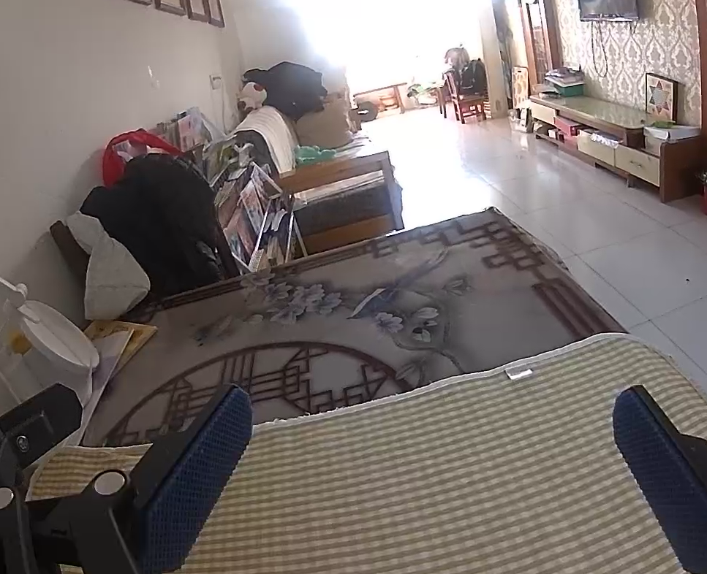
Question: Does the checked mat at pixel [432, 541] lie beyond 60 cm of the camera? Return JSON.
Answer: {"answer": false}

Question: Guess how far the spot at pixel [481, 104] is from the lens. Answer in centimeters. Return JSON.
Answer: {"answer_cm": 459.9}

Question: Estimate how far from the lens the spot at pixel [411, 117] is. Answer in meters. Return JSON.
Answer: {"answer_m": 5.045}

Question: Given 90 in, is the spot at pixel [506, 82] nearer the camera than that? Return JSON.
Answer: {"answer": false}

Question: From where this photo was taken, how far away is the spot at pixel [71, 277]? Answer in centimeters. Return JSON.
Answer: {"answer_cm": 84.3}

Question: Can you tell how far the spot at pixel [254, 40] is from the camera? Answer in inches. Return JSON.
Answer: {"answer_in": 122.8}

